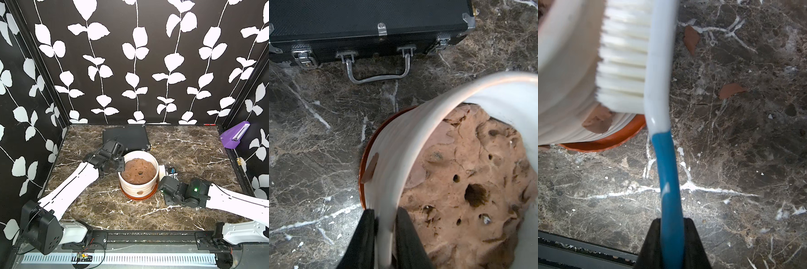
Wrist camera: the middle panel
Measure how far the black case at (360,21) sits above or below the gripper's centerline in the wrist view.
up: 11.4 centimeters
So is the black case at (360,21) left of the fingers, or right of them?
left
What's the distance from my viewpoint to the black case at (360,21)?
19.9 centimeters
